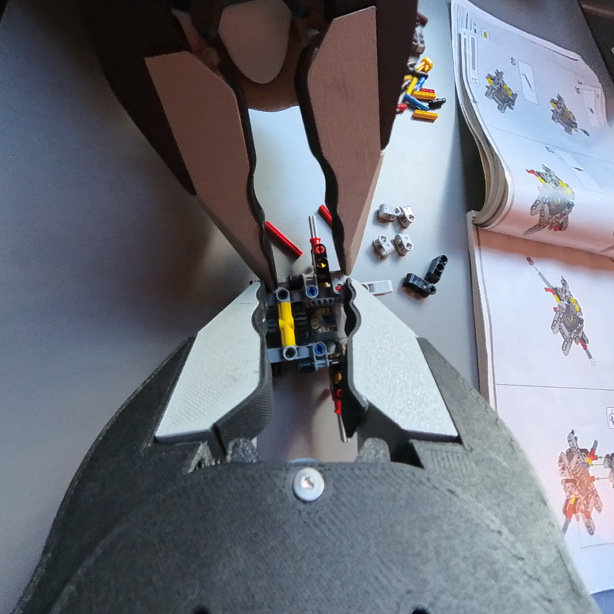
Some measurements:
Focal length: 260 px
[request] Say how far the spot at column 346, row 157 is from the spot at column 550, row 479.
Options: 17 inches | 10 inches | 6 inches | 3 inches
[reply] 10 inches
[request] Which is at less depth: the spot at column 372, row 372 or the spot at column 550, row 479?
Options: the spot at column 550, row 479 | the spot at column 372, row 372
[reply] the spot at column 372, row 372
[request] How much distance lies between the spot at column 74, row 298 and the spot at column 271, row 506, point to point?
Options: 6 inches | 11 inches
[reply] 6 inches
